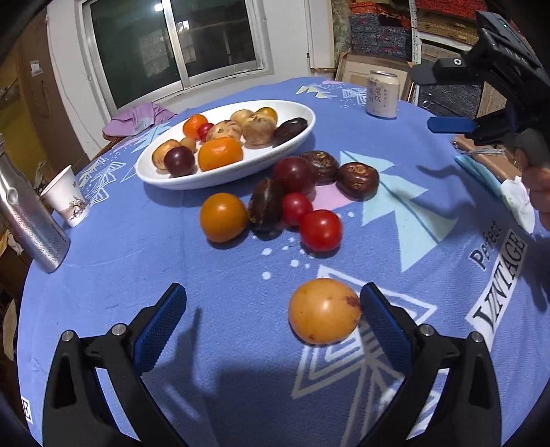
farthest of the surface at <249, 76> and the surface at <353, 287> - The surface at <249, 76>
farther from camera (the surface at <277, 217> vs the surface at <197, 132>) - The surface at <197, 132>
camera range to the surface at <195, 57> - 39.1 inches
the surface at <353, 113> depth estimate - 13.6 inches
